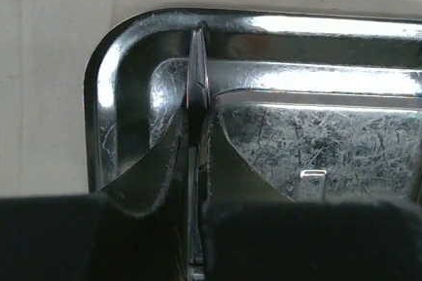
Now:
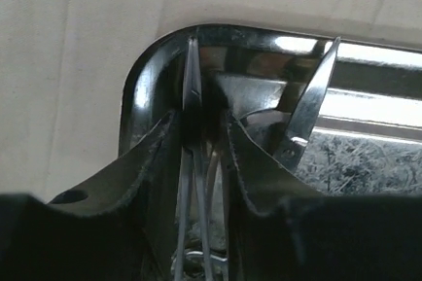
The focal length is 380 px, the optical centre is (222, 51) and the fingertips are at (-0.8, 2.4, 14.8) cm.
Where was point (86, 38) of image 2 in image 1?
[42, 33]
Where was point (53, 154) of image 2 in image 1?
[25, 151]
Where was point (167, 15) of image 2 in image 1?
[120, 3]
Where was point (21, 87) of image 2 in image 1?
out of view
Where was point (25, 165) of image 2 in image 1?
out of view
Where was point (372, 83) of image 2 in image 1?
[332, 54]
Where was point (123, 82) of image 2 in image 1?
[82, 74]
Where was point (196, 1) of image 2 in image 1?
out of view
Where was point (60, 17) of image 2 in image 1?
[15, 15]
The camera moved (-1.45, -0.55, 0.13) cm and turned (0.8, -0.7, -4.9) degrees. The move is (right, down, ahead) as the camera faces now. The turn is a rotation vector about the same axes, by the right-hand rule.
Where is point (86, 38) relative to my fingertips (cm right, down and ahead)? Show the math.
Match in image 1: (42, 33)
Lens distortion: small
Without the rotation = (42, 33) rotated by (-0.8, 0.7, 4.9) degrees = (50, 23)
Parallax in x = 50 - 86 = -36 px
Pixels from centre = 50 - 222 = -172 px
Depth = (focal length · move right - pixels from centre · move ahead) / parallax = (380 · (-1.45) - (-172) · 0.13) / (-36) = (-551 - (-22.36)) / (-36) = -528.64 / (-36) = 14.7 cm
Right of the camera = (x - centre x) · depth / focal length = (86 - 222) · 14.7 / 380 = -5.3 cm
Down from the camera = (y - centre y) · depth / focal length = (38 - 51) · 14.7 / 380 = -0.5 cm
From the fingertips = (right, down, depth) - fingertips = (-5.3, -0.5, 14.7) - (-0.8, 2.4, 14.8) = (-4.5, -2.9, -0.1) cm
Would the fingertips close on that exact spot? no
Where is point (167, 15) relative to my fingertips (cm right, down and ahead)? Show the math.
Match in image 1: (120, 3)
Lens distortion: small
Without the rotation = (120, 3) rotated by (-0.8, 0.7, 4.9) degrees = (129, 0)
Parallax in x = 129 - 167 = -38 px
Pixels from centre = 129 - 222 = -93 px
Depth = (focal length · move right - pixels from centre · move ahead) / parallax = (380 · (-1.45) - (-93) · 0.13) / (-38) = (-551 - (-12.09)) / (-38) = -538.91 / (-38) = 14.2 cm
Right of the camera = (x - centre x) · depth / focal length = (167 - 222) · 14.2 / 380 = -2.1 cm
Down from the camera = (y - centre y) · depth / focal length = (15 - 51) · 14.2 / 380 = -1.3 cm
From the fingertips = (right, down, depth) - fingertips = (-2.1, -1.3, 14.2) - (-0.8, 2.4, 14.8) = (-1.3, -3.7, -0.6) cm
Would the fingertips close on that exact spot? no
